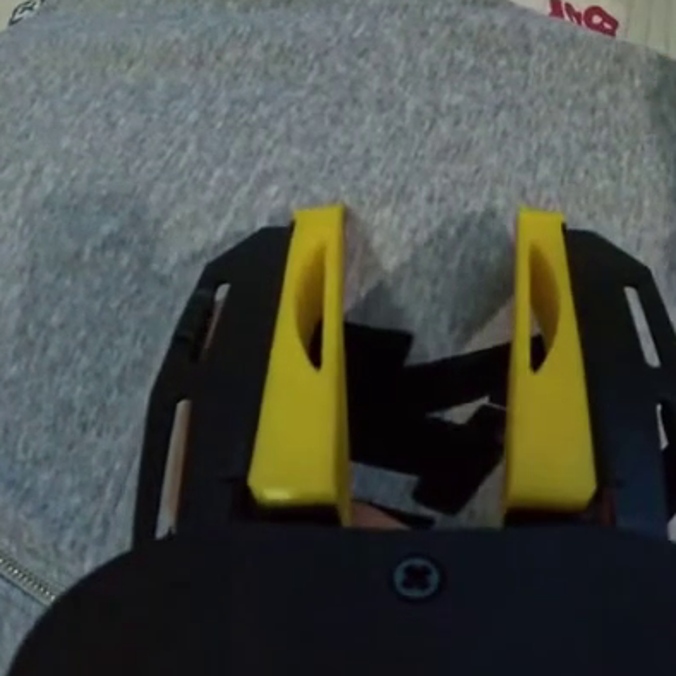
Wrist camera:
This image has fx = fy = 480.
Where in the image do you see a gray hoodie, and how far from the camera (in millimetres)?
(285, 131), 297 mm

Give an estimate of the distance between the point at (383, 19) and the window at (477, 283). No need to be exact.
Window not found

